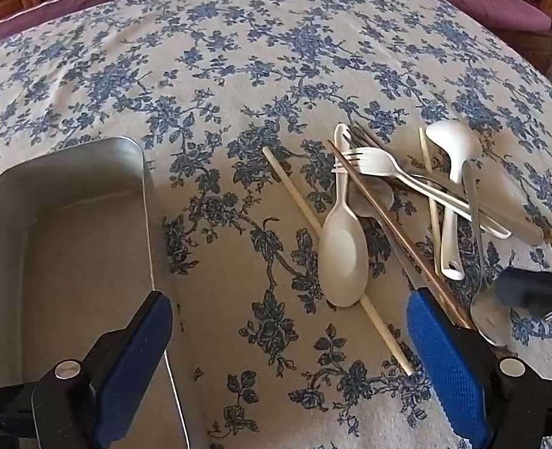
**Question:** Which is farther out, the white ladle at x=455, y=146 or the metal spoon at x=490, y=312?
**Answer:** Farther: the white ladle

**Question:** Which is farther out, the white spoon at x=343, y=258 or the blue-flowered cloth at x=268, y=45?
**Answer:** Farther: the blue-flowered cloth

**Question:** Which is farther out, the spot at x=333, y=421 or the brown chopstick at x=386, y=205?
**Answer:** Farther: the brown chopstick at x=386, y=205

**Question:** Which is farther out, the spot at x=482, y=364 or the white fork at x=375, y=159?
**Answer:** Farther: the white fork at x=375, y=159

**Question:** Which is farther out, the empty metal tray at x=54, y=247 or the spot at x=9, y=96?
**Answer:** Farther: the spot at x=9, y=96

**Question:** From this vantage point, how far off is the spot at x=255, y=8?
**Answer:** 45 cm, roughly.

